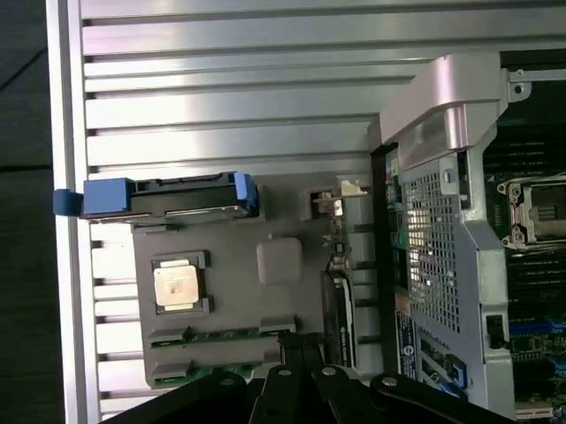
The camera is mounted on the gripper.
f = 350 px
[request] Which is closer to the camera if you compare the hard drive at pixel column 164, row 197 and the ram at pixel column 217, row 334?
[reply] The hard drive
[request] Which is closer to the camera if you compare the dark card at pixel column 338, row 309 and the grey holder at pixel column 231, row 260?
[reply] The dark card
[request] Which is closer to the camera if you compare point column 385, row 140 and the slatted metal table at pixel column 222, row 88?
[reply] Point column 385, row 140
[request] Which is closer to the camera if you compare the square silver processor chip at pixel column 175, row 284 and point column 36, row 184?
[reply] The square silver processor chip at pixel column 175, row 284
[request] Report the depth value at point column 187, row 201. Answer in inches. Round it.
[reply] Approx. 8 in
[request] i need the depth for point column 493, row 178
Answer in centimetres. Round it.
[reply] Approx. 36 cm
